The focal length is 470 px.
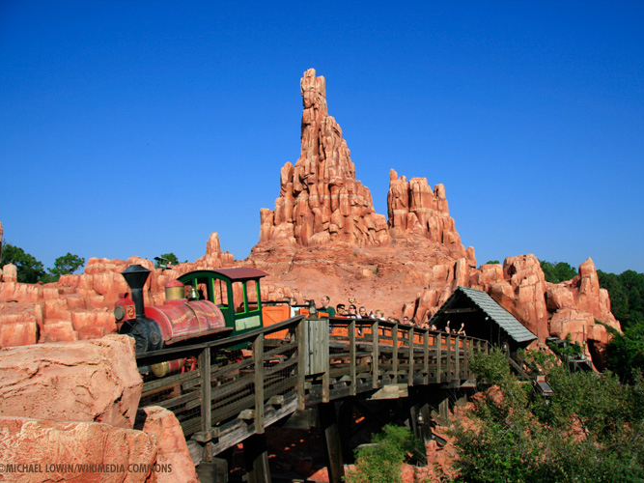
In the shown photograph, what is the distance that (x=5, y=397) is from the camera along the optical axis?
2.71m

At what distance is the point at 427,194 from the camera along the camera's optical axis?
7417 centimetres

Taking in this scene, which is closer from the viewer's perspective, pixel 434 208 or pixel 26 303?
pixel 26 303

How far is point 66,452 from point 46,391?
1.79ft

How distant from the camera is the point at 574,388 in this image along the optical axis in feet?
40.5

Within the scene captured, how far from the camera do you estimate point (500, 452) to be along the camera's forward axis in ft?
27.7

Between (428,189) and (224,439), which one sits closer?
(224,439)

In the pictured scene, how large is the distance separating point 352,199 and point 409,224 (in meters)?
12.7

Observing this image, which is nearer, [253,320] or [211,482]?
[211,482]

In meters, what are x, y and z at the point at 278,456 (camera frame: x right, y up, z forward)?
(-1.31, -6.50, 14.27)

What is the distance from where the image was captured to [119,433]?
283 cm

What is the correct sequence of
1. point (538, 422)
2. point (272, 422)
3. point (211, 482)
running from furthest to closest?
1. point (538, 422)
2. point (272, 422)
3. point (211, 482)

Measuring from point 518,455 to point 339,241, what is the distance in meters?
54.4

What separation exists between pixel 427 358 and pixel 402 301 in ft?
117

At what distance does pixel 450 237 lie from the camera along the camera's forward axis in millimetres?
73122

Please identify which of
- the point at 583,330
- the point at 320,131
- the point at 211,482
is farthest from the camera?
the point at 320,131

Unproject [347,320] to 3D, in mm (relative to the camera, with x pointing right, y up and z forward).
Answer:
(470, -1470, 8814)

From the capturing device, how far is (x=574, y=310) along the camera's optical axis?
24383 mm

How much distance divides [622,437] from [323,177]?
2316 inches

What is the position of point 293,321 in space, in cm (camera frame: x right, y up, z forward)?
(-45, -123, 726)

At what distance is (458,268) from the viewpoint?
36970mm

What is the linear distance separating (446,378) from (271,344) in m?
6.67

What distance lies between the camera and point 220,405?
6215 mm
